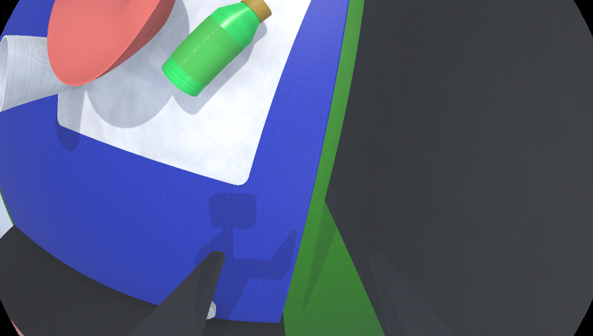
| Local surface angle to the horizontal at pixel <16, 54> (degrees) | 89 |
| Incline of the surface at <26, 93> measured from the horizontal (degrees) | 88 |
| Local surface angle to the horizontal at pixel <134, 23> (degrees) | 0 |
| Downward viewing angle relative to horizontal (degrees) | 67 |
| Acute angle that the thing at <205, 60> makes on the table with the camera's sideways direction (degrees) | 41 |
